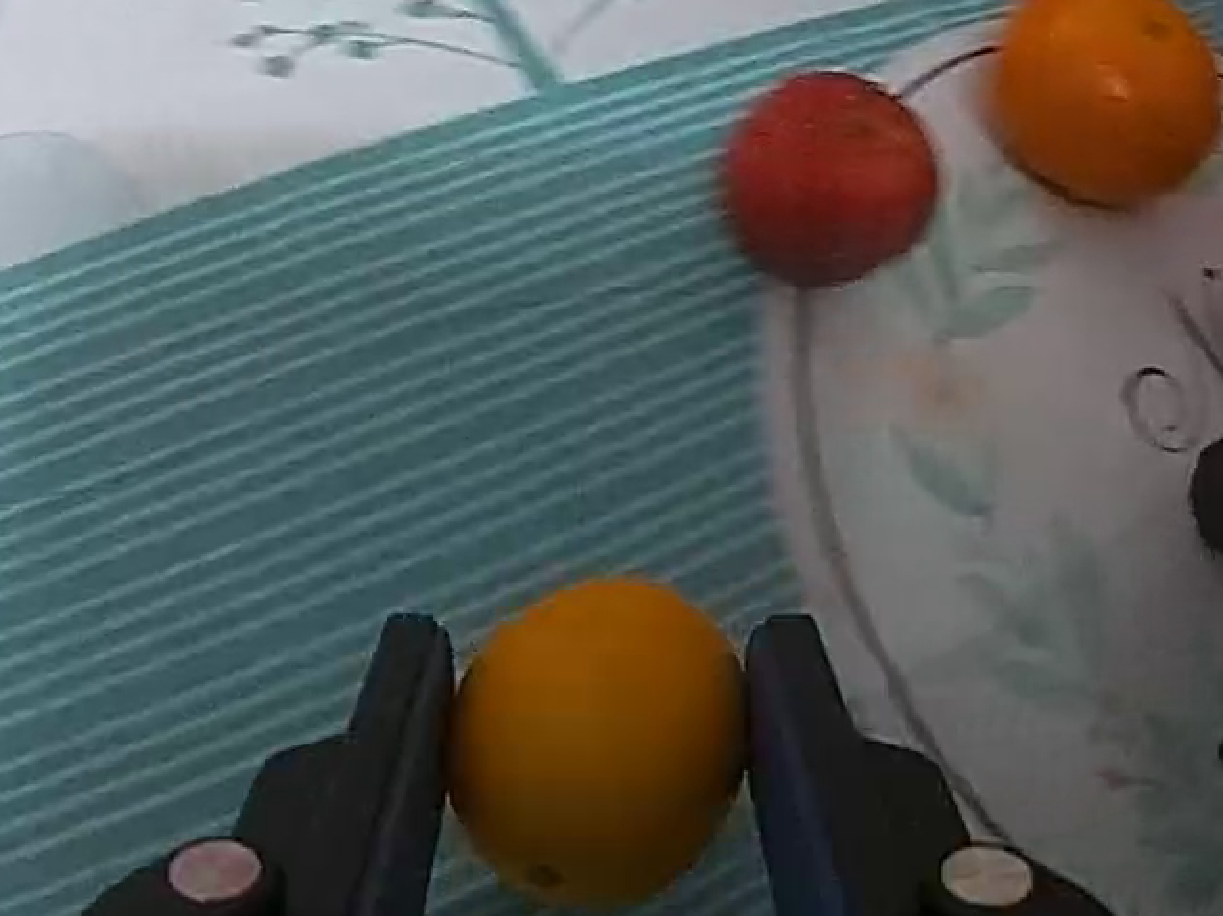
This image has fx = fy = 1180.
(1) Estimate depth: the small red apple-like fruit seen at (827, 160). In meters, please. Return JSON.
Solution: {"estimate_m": 0.169}
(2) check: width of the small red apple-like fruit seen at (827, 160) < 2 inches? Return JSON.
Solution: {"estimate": true}
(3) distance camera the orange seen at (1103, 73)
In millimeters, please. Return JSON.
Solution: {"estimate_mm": 186}
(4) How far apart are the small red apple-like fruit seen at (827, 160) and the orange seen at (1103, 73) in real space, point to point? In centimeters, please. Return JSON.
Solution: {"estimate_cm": 6.0}
